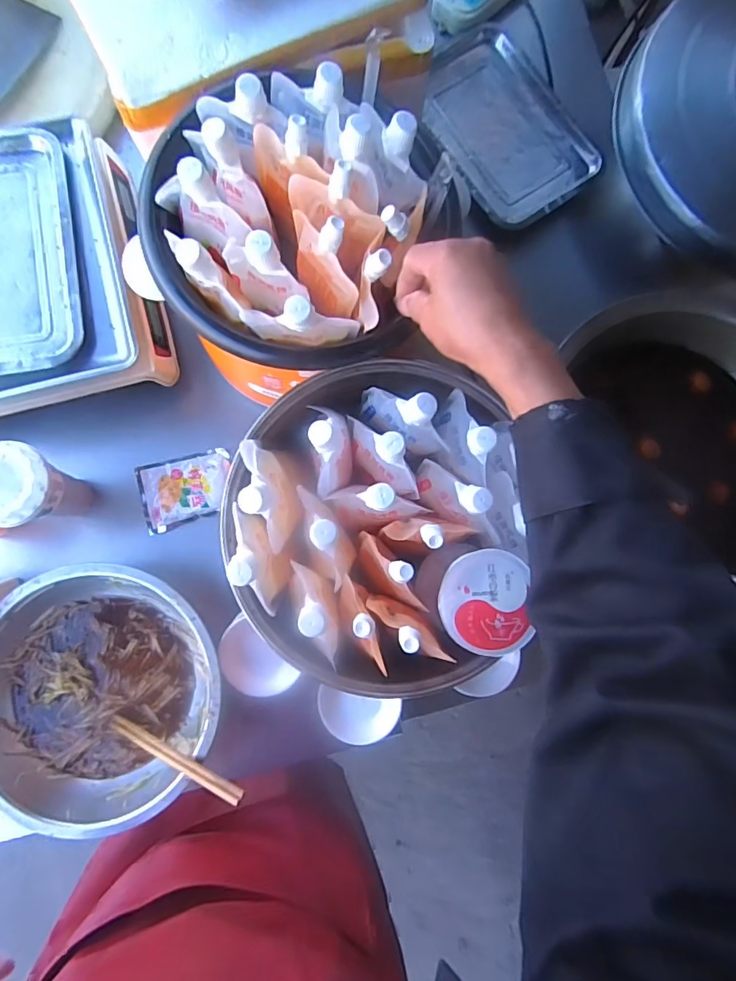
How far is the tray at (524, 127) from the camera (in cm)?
74.4
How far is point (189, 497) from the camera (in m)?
0.654
